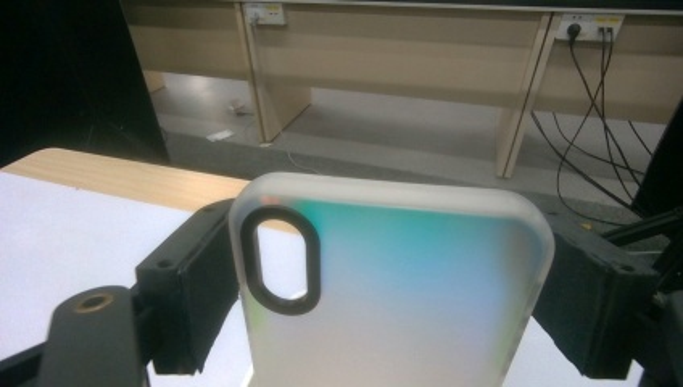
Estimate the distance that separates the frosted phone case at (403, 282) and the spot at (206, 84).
Looks like 2.79 m.
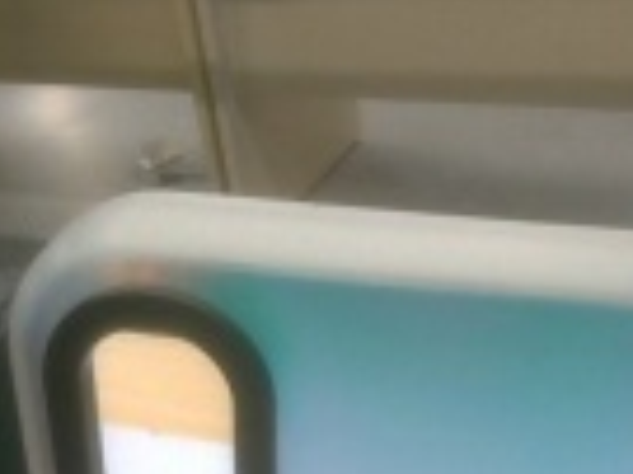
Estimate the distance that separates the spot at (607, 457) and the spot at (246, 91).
Looks like 1.78 m.
